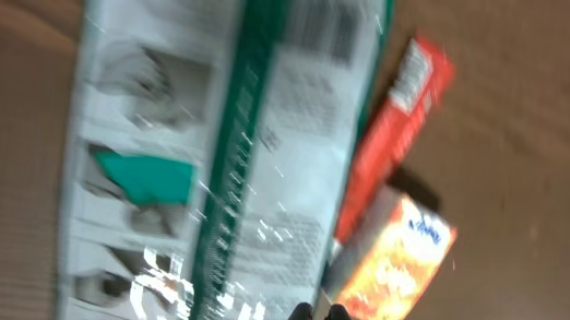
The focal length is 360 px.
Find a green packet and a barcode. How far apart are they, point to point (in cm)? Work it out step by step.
Green packet: pixel (223, 83), depth: about 16.5 cm
Barcode: pixel (325, 20), depth: about 17.0 cm
Difference in the image plane: about 5.8 cm
Depth difference = 17.0 - 16.5 = 0.5 cm
Distance = sqrt(difference in the image plane^2 + depth difference^2) = sqrt(5.8^2 + 0.5^2) = 5.8 cm
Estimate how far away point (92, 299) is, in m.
0.18
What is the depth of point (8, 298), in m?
0.18
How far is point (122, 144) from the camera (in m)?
0.16
